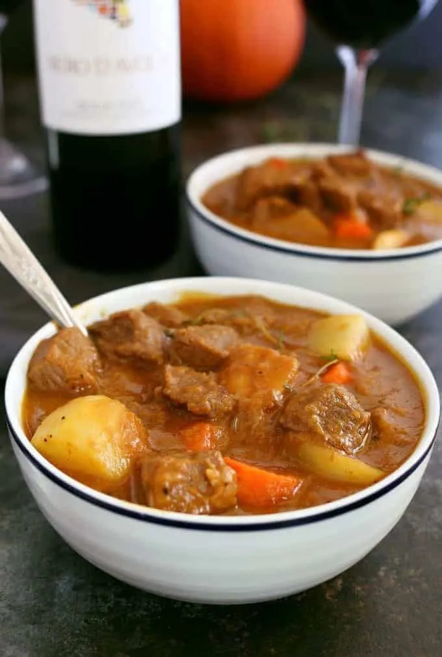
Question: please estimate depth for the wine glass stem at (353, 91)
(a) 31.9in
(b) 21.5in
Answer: (a)

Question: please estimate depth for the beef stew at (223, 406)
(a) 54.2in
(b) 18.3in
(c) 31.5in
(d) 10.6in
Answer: (b)

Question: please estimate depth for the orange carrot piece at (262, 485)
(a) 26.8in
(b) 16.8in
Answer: (b)

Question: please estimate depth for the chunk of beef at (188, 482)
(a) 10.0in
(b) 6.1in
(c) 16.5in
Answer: (c)

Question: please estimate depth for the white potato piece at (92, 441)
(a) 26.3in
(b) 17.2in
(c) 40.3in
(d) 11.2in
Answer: (b)

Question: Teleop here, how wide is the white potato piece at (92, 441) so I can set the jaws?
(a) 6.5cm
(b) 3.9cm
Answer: (b)

